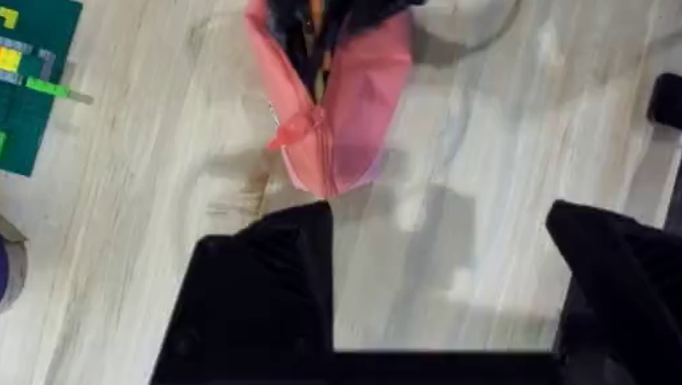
measured depth of the bag at (x=354, y=100): 36.6 centimetres
the point at (x=527, y=214) to the bag at (x=354, y=100) straight line: 19.9 centimetres
estimated depth of the point at (x=603, y=52): 45.1 centimetres
the point at (x=74, y=191) distance from viewpoint: 42.3 centimetres
line length the point at (x=461, y=262) to the point at (x=118, y=167): 31.7 centimetres
distance from camera to the point at (x=118, y=167): 42.6 centimetres
the point at (x=527, y=214) depth (from camera): 44.6 centimetres
